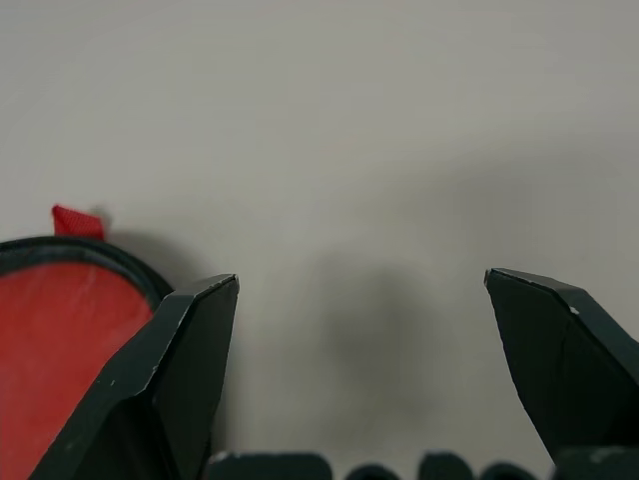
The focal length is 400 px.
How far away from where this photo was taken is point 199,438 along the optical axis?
0.233 feet

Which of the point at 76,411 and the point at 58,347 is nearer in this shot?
the point at 76,411

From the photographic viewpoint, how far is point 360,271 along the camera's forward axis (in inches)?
6.09

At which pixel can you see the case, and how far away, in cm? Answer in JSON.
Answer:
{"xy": [60, 329], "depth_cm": 15.8}

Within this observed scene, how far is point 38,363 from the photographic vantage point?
156 millimetres

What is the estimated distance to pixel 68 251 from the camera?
16.2 cm

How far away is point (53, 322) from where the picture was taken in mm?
159

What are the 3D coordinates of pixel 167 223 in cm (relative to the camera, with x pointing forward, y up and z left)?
(17.6, 0.7, 6.6)

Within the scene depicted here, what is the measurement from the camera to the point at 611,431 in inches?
2.41

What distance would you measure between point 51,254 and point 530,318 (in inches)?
6.93

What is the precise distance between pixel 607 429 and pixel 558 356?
0.01m

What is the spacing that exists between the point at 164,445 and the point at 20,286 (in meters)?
0.14

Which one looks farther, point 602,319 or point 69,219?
point 69,219

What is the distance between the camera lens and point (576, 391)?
0.222 ft

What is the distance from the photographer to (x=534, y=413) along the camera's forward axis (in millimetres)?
80

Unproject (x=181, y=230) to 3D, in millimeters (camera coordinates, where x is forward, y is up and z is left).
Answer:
(175, 4, 59)

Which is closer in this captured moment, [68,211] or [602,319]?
[602,319]

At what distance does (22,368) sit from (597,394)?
0.19 metres
